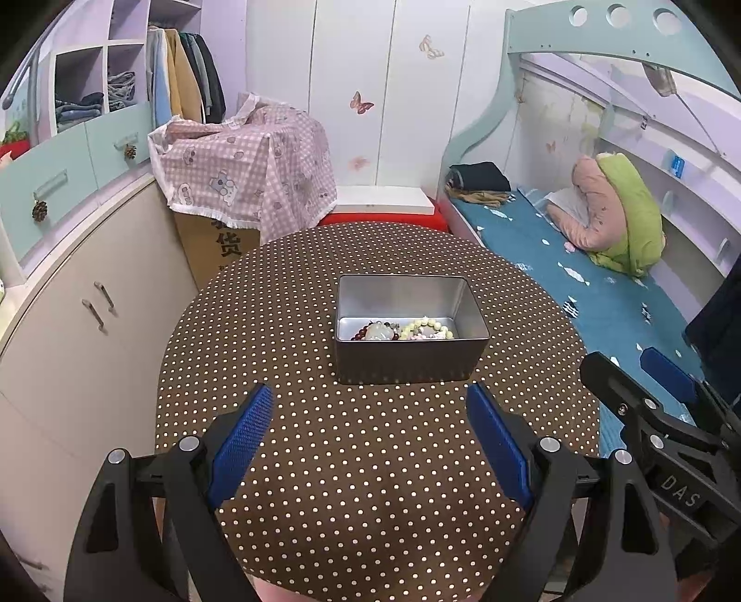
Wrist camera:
Suppose the camera sits at the origin with axes x right, y down, z forward. Where, in centimetres, is the pale pendant?
(0.7, 2.4, 31.8)

